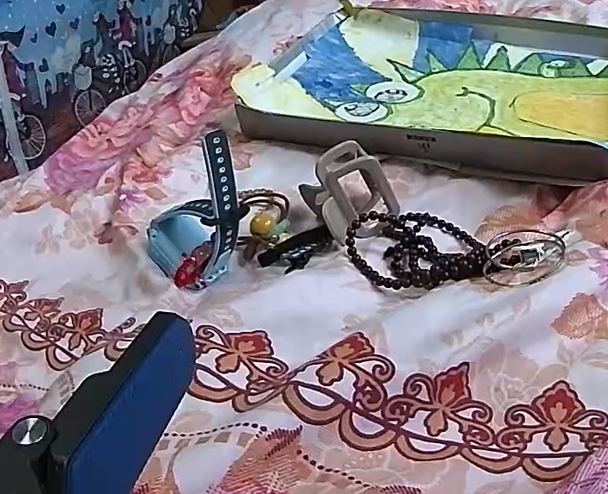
distance camera pixel (68, 311)
(in centimeters) Number only.

31.0

Depth reading at pixel (61, 135), in centimeters? Number only.

104.3

If I drew a straight line from pixel (490, 437) to pixel (61, 135), how long would it be, in centimeters? Number only.

108.3

